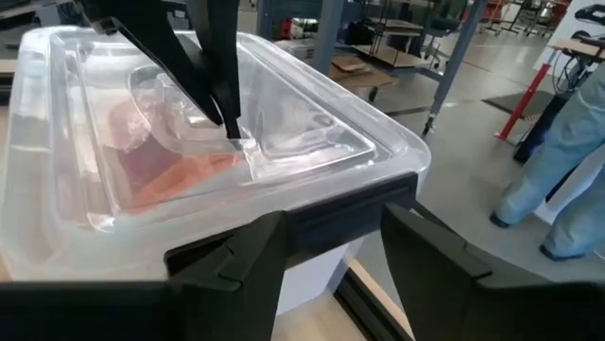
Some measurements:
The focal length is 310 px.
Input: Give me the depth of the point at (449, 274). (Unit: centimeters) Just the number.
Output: 7
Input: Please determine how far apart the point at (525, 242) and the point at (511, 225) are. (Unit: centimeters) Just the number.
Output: 11
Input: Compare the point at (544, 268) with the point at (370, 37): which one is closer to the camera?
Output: point at (544, 268)
